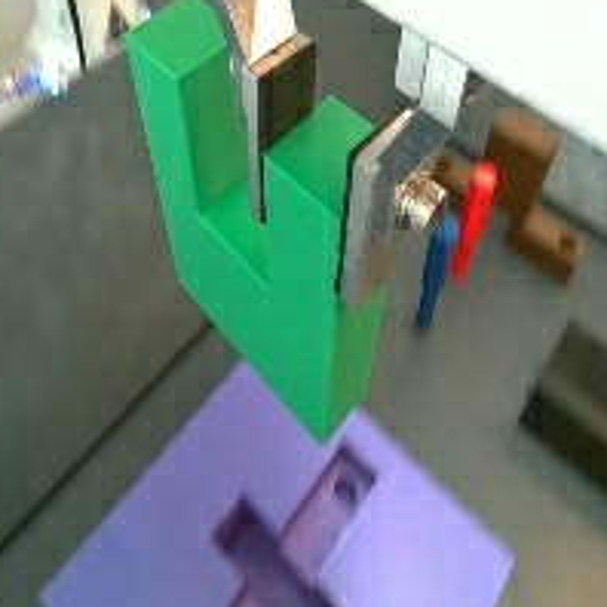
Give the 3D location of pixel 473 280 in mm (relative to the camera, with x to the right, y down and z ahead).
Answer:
(184, -18, 525)

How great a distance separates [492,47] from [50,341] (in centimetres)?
40.6

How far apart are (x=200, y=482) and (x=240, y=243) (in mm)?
202

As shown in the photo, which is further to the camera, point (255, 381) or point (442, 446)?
point (442, 446)

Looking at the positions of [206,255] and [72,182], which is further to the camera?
[72,182]

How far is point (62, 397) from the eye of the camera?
400 millimetres

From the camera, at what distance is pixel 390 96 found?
2.036 ft

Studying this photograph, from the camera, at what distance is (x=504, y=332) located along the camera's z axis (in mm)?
491

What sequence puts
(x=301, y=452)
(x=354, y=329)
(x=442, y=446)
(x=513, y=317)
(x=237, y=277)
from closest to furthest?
(x=354, y=329) → (x=237, y=277) → (x=301, y=452) → (x=442, y=446) → (x=513, y=317)

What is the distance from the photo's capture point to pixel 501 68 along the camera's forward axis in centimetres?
7.2

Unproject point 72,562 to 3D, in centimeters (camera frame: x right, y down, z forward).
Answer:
(-15.9, 13.4, 31.7)

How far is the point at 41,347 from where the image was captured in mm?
391

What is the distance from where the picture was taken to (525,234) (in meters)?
0.525

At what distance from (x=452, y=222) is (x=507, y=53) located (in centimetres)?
36.2

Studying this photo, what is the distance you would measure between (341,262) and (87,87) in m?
0.369

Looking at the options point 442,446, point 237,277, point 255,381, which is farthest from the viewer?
point 442,446

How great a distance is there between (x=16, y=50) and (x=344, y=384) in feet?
2.535

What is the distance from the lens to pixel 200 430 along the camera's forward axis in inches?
14.55

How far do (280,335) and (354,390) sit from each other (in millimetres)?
39

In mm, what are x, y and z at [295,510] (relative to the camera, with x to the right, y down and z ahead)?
(-6, 113, 344)

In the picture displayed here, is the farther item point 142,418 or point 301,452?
point 142,418

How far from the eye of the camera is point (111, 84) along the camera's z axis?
43.4 centimetres

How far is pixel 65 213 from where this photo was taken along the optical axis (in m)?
0.407
